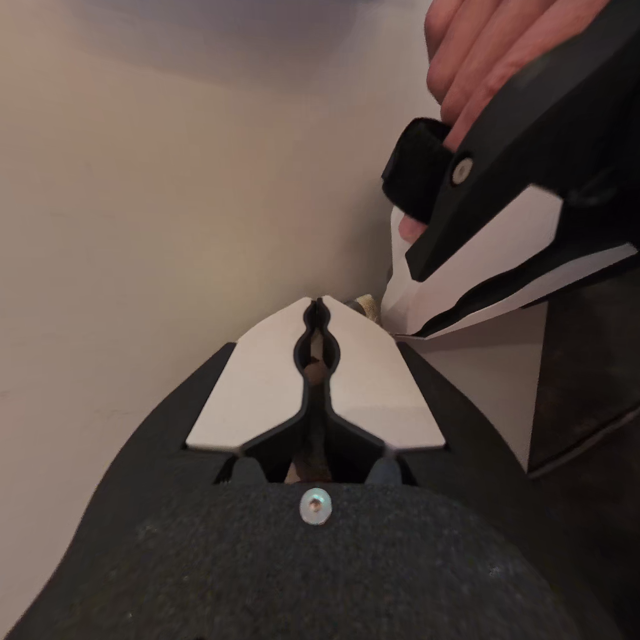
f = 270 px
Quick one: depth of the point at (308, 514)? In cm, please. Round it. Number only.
5
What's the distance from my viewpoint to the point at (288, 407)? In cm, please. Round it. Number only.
7
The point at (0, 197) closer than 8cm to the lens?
nope
